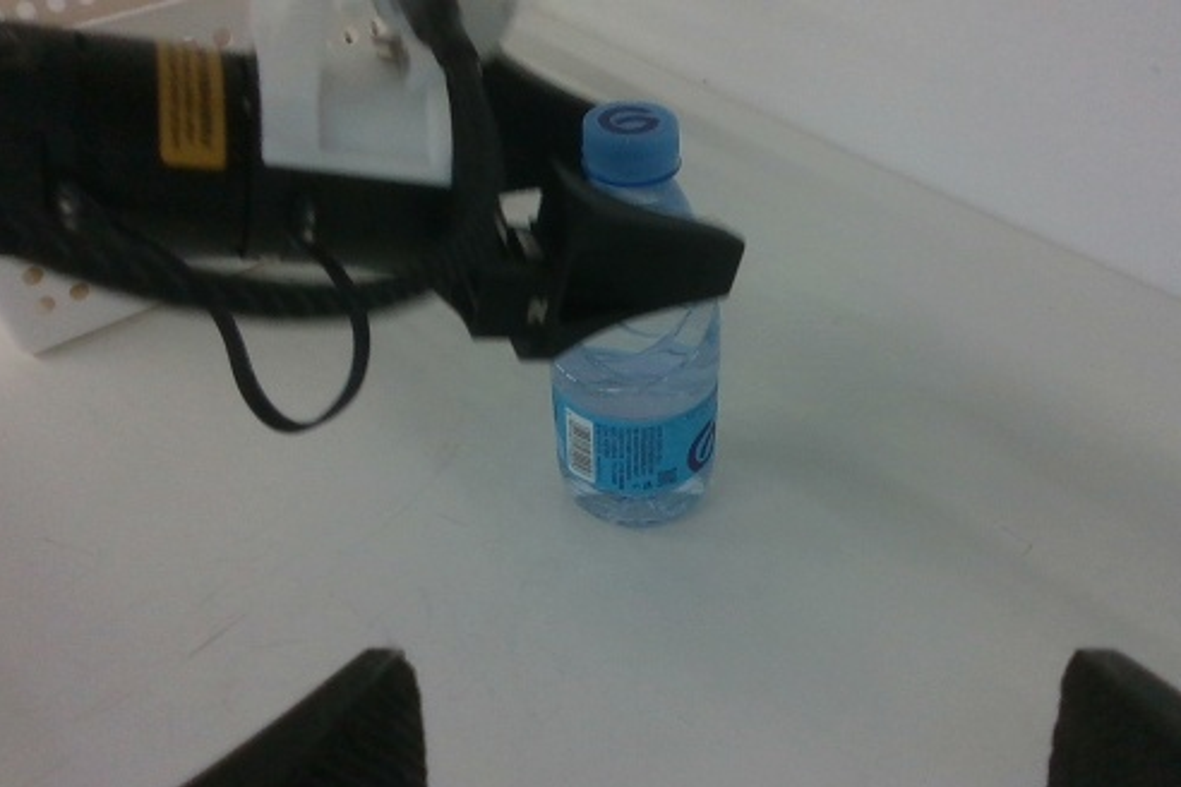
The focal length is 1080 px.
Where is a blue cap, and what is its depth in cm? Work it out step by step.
Pixel: (630, 142)
Edge pixels: (584, 142), (678, 142)
Size in pixels = 678 - 584 = 94 px
Physical size ≈ 2.9 cm
Distance = focal length · physical size / size in pixels = 1080 · 2.9 / 94 = 33.3 cm
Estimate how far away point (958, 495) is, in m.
0.465
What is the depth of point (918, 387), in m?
0.518
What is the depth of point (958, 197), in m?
0.653
